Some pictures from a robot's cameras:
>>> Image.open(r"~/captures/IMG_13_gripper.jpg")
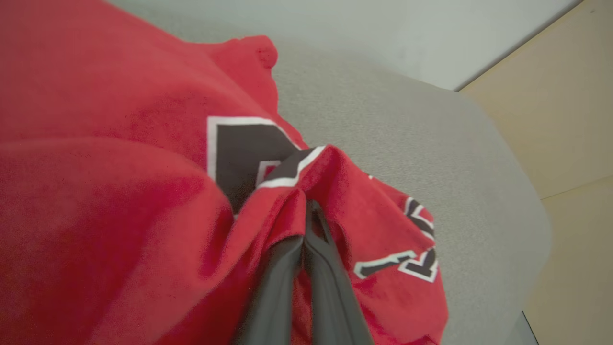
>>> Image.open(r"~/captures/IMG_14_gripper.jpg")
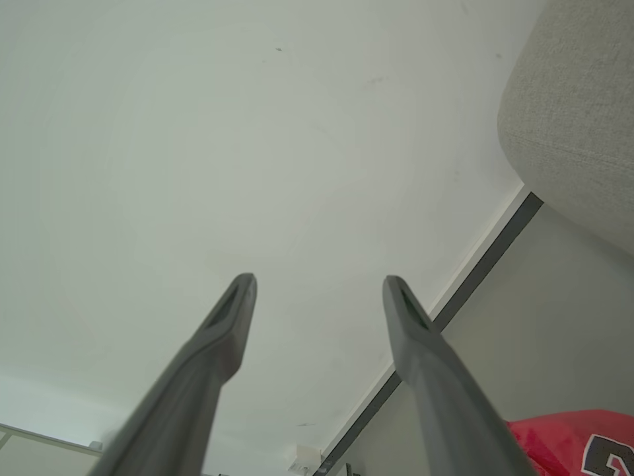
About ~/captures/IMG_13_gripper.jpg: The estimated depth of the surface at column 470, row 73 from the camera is seventy-five centimetres.
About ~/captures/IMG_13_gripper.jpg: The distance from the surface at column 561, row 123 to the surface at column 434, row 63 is thirty-eight centimetres.
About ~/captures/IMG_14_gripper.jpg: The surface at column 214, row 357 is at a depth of eight centimetres.
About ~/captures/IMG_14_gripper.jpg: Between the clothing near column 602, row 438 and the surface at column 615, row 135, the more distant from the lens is the clothing near column 602, row 438.
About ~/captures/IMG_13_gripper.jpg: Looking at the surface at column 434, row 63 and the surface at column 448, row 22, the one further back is the surface at column 434, row 63.
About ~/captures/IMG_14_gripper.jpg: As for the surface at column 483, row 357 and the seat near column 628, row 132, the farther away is the surface at column 483, row 357.
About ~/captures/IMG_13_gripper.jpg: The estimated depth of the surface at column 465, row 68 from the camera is seventy-three centimetres.
